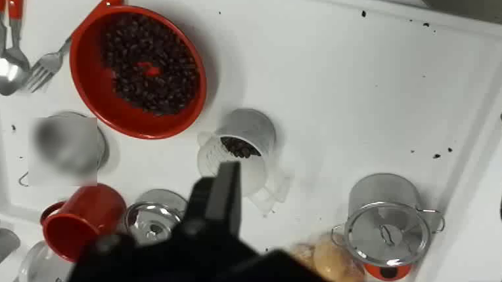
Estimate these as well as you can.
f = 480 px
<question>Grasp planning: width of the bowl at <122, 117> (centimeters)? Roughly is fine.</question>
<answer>17 centimeters</answer>
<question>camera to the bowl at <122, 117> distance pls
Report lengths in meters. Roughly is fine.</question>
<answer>0.60 meters</answer>
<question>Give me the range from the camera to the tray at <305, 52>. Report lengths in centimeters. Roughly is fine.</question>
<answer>56 centimeters</answer>
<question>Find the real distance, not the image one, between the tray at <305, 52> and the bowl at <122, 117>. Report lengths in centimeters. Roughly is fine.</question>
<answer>24 centimeters</answer>
